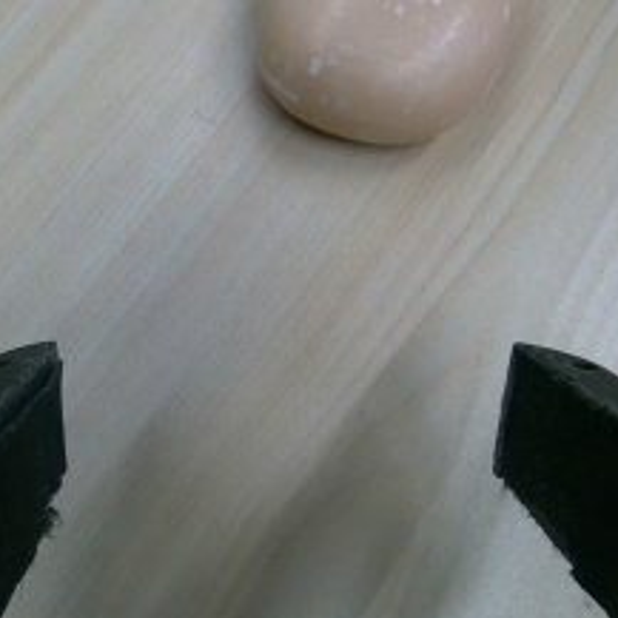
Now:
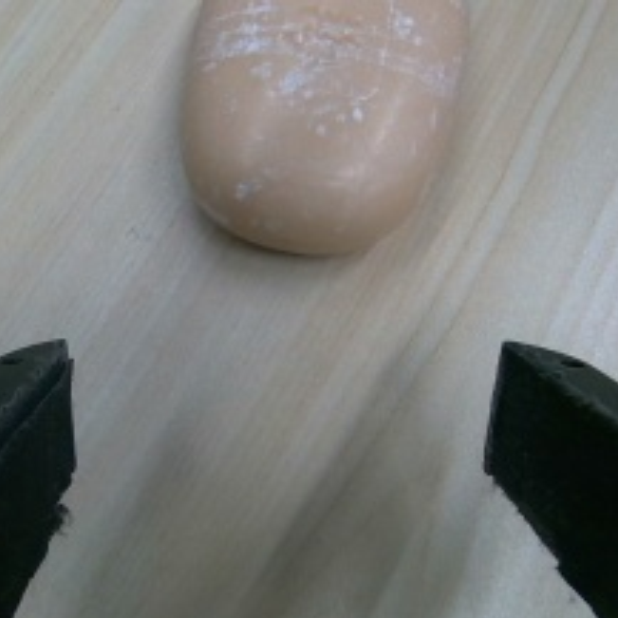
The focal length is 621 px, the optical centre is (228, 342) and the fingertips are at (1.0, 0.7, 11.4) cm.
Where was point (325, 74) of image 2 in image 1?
out of view
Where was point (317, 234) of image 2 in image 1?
[384, 116]
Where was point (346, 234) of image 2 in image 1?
[412, 118]
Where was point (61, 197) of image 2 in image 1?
[128, 76]
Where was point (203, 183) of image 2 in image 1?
[277, 59]
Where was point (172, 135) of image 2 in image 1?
[241, 25]
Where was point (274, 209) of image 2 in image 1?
[346, 86]
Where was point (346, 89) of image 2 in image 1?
out of view
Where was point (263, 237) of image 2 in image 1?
[329, 119]
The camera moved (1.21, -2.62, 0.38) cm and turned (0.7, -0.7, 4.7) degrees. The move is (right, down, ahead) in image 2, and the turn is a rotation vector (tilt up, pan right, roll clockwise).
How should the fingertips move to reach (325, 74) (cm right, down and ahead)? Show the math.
Same point in image 1: out of view, so can't triangulate
Estimated depth ~ 12.0 cm
Right of the camera = (x - centre x) * depth / focal length = (325 - 228) * 12.0 / 621 = 1.9 cm
Down from the camera = (y - centre y) * depth / focal length = (74 - 342) * 12.0 / 621 = -5.2 cm
Offset = (right, down, depth) - fingertips = (1.9, -5.2, 12.0) - (1.0, 0.7, 11.4) = (0.9, -5.9, 0.6) cm
Between the fingers? no
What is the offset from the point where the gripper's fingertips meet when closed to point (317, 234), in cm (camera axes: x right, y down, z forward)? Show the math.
Same point in image 1: (384, 116)
Lens distortion: small
Corrected for the turn = (384, 116) rotated by (-0.7, 0.7, -4.7) degrees = (373, 112)
Parallax in y = 112 - 234 = -122 px
Pixels from centre = 112 - 342 = -230 px
Depth = (focal length * move down - pixels from centre * move ahead) / parallax = (621 * (-2.62) - (-230) * 0.38) / (-122) = (-1627.02 - (-87.4)) / (-122) = -1539.62 / (-122) = 12.6 cm
Right of the camera = (x - centre x) * depth / focal length = (317 - 228) * 12.6 / 621 = 1.8 cm
Down from the camera = (y - centre y) * depth / focal length = (234 - 342) * 12.6 / 621 = -2.2 cm
Offset = (right, down, depth) - fingertips = (1.8, -2.2, 12.6) - (1.0, 0.7, 11.4) = (0.8, -2.9, 1.2) cm
Between the fingers? no
